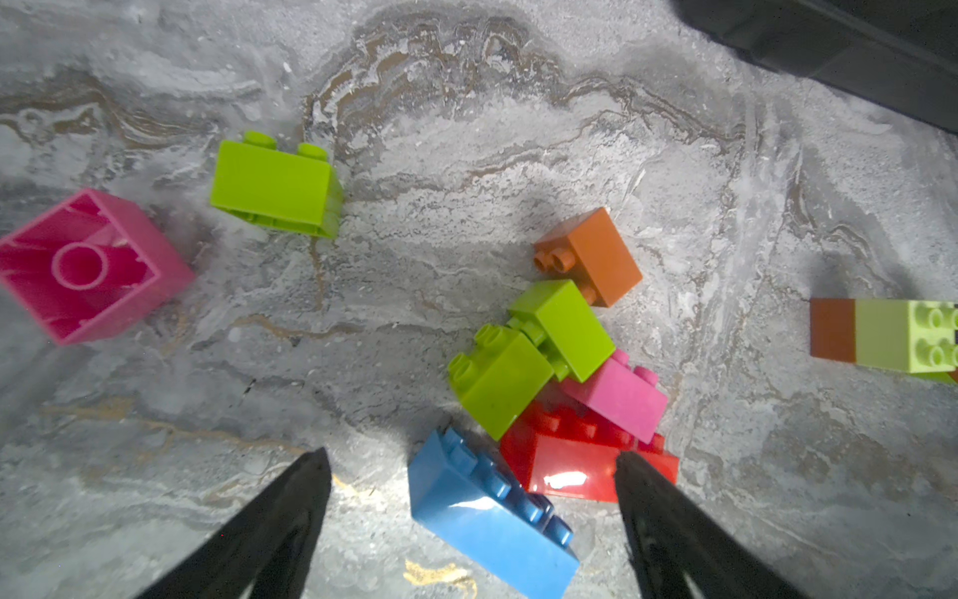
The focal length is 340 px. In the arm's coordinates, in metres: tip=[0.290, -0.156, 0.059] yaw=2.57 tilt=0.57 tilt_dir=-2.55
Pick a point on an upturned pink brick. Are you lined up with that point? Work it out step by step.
Upturned pink brick: at (89, 263)
Where the gripper would land: (443, 414)
Offset right in the picture ≈ -0.113 m
Offset up in the picture ≈ 0.057 m
Picture right, in the arm's axes = (cos(yaw), sin(yaw)) = (cos(2.57), sin(2.57)) = (-0.841, 0.541)
Picture up, in the arm's axes = (-sin(yaw), cos(yaw)) = (-0.541, -0.841)
Move = offset right × picture right + offset up × picture up = -0.113 × (-0.841, 0.541) + 0.057 × (-0.541, -0.841) = (0.064, -0.109) m
Goal = tip + move = (0.290, -0.156) + (0.064, -0.109) = (0.354, -0.265) m
Distance to move = √(0.064² + (-0.109)²) = 0.126 m
Lined up (within 0.02 m)? 0.126 ≥ 0.02, so no
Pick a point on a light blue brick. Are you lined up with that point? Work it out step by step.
Light blue brick: at (487, 514)
Where the gripper would land: (443, 414)
Offset right in the picture ≈ 0.010 m
Offset up in the picture ≈ -0.023 m
Picture right, in the arm's axes = (cos(yaw), sin(yaw)) = (cos(2.57), sin(2.57)) = (-0.841, 0.541)
Picture up, in the arm's axes = (-sin(yaw), cos(yaw)) = (-0.541, -0.841)
Move = offset right × picture right + offset up × picture up = 0.010 × (-0.841, 0.541) + (-0.023) × (-0.541, -0.841) = (0.004, 0.025) m
Goal = tip + move = (0.290, -0.156) + (0.004, 0.025) = (0.294, -0.131) m
Distance to move = √(0.004² + 0.025²) = 0.025 m
Lined up (within 0.02 m)? 0.025 ≥ 0.02, so no
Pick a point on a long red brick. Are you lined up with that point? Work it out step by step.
Long red brick: at (566, 468)
Where the gripper would land: (443, 414)
Offset right in the picture ≈ 0.041 m
Offset up in the picture ≈ -0.013 m
Picture right, in the arm's axes = (cos(yaw), sin(yaw)) = (cos(2.57), sin(2.57)) = (-0.841, 0.541)
Picture up, in the arm's axes = (-sin(yaw), cos(yaw)) = (-0.541, -0.841)
Move = offset right × picture right + offset up × picture up = 0.041 × (-0.841, 0.541) + (-0.013) × (-0.541, -0.841) = (-0.027, 0.033) m
Goal = tip + move = (0.290, -0.156) + (-0.027, 0.033) = (0.263, -0.123) m
Distance to move = √((-0.027)² + 0.033²) = 0.043 m
Lined up (within 0.02 m)? 0.043 ≥ 0.02, so no
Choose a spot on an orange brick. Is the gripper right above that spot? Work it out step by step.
Orange brick: at (597, 254)
Where the gripper would land: (443, 414)
Offset right in the picture ≈ 0.054 m
Offset up in the picture ≈ 0.062 m
Picture right, in the arm's axes = (cos(yaw), sin(yaw)) = (cos(2.57), sin(2.57)) = (-0.841, 0.541)
Picture up, in the arm's axes = (-sin(yaw), cos(yaw)) = (-0.541, -0.841)
Move = offset right × picture right + offset up × picture up = 0.054 × (-0.841, 0.541) + 0.062 × (-0.541, -0.841) = (-0.079, -0.023) m
Goal = tip + move = (0.290, -0.156) + (-0.079, -0.023) = (0.211, -0.179) m
Distance to move = √((-0.079)² + (-0.023)²) = 0.082 m
Lined up (within 0.02 m)? 0.082 ≥ 0.02, so no
